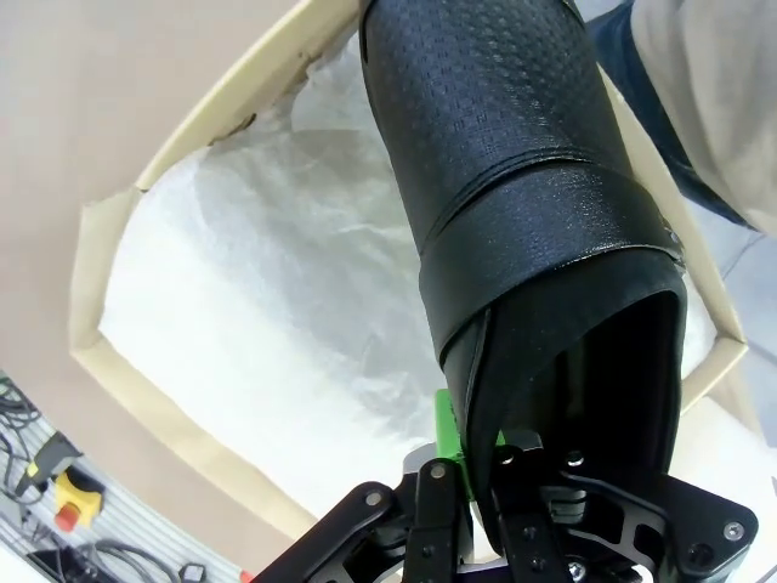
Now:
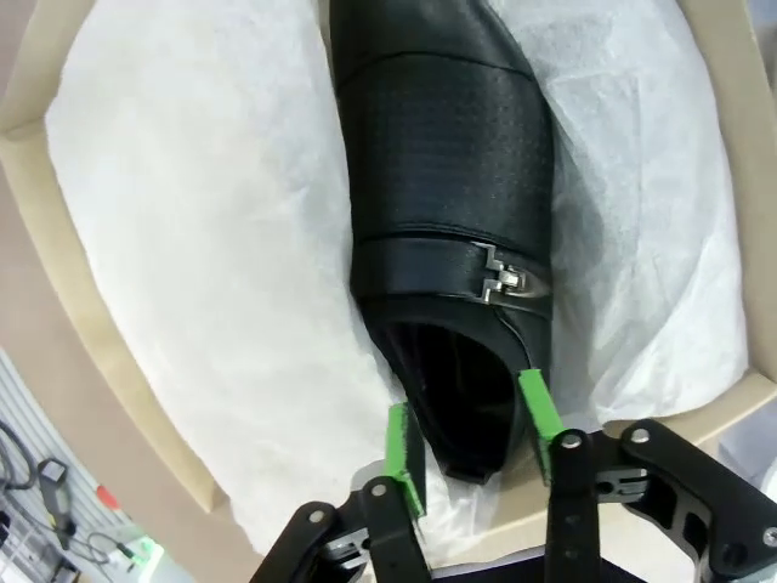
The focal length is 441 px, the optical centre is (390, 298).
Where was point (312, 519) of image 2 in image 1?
on the gripper
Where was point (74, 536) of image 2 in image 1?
out of view
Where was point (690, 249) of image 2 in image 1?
hidden
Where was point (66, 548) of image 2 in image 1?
out of view
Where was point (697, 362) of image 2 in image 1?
hidden
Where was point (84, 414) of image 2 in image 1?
[214, 523]
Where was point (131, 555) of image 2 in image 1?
out of view
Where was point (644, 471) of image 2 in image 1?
on the gripper
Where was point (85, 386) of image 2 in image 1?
[209, 503]
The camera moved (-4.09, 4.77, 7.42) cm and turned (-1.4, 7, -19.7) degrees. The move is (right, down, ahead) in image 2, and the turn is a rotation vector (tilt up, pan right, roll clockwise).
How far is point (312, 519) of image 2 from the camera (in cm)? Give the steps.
In image 1: it moves with the camera, so can't triangulate
Depth by eye ≈ 9.9 cm
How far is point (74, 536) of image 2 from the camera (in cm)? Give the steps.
In image 1: out of view, so can't triangulate
Depth by eye ≈ 59.6 cm
